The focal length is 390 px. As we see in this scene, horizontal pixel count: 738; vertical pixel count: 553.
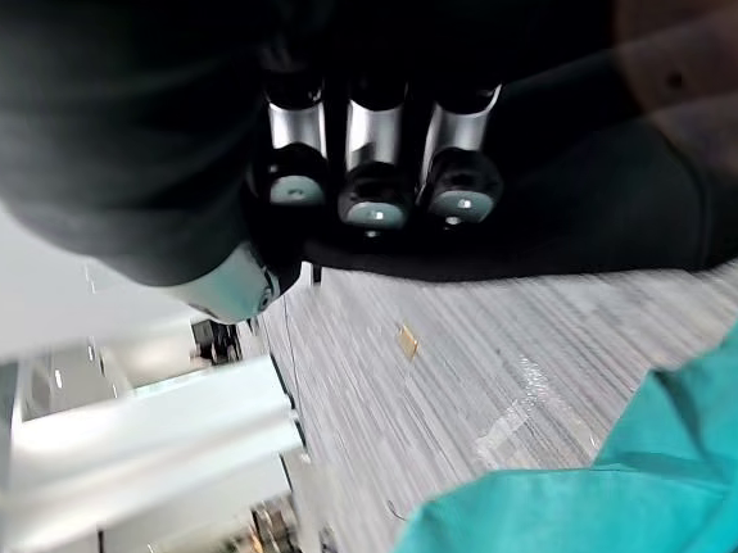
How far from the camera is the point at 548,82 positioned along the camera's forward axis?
0.535 ft

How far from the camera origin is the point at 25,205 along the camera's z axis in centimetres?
6.2

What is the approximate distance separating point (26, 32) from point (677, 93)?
0.197m

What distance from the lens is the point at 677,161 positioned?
15.9cm

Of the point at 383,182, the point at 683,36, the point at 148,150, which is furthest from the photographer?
the point at 683,36

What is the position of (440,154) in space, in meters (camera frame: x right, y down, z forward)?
(0.016, -0.027, 0.088)

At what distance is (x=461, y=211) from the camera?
0.091 metres

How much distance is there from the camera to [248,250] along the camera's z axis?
0.323 ft

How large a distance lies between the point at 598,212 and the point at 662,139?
36 mm

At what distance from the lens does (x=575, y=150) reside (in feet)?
0.547

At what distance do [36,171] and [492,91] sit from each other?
8.3cm

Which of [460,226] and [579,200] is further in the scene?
[579,200]

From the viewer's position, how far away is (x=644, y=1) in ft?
0.473

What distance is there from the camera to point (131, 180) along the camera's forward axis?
2.51 inches

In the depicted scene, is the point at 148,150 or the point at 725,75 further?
the point at 725,75

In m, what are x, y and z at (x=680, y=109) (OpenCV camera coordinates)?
(0.119, -0.064, 0.157)

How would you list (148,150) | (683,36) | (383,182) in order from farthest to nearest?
1. (683,36)
2. (383,182)
3. (148,150)

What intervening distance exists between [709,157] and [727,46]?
0.124 feet

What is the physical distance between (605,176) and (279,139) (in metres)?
0.139

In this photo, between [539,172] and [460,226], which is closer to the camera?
[460,226]

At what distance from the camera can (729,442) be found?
0.586ft

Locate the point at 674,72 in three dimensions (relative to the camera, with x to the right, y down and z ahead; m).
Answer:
(0.114, -0.077, 0.154)

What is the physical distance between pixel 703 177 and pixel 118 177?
0.630ft
